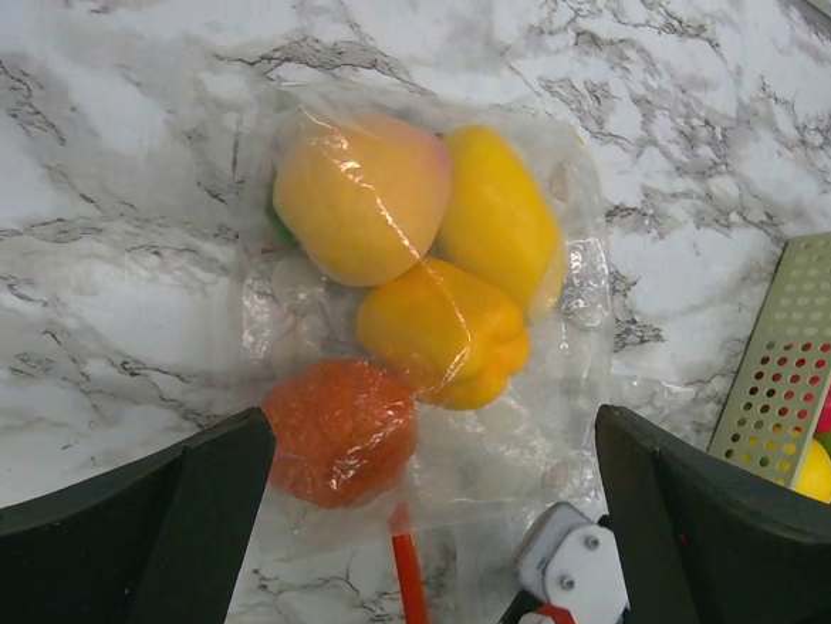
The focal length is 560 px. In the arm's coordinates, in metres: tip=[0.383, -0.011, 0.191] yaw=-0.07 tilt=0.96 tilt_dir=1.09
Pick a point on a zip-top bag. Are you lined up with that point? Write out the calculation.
Zip-top bag: at (568, 427)
Going straight down, the gripper lands at: (313, 385)
Error right in the image ≈ 0.204 m
Error up in the image ≈ -0.044 m
Image right, in the arm's axes = (cos(yaw), sin(yaw)) = (cos(-0.07), sin(-0.07)) = (0.998, -0.070)
Image up, in the arm's axes = (-sin(yaw), cos(yaw)) = (0.070, 0.998)
Move = error right × image right + error up × image up = 0.204 × (0.998, -0.070) + (-0.044) × (0.070, 0.998) = (0.201, -0.058) m
Target = tip + move = (0.383, -0.011) + (0.201, -0.058) = (0.584, -0.069) m
Length of the move = √(0.201² + (-0.058)²) = 0.209 m
Lined up (within 0.02 m)? 0.209 ≥ 0.02, so no
